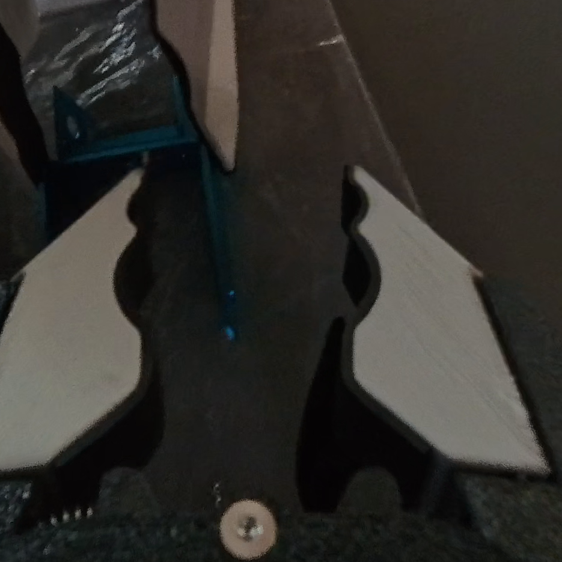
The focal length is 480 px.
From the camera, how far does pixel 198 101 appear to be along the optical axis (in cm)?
13.2

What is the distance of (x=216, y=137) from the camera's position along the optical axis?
14.2 cm

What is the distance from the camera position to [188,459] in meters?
0.164

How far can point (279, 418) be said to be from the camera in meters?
0.163

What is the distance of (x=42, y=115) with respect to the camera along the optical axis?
0.173m

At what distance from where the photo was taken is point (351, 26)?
0.169m

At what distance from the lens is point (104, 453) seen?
0.228 feet

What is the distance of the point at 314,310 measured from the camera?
0.539 feet

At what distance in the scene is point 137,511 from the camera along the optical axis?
59 mm
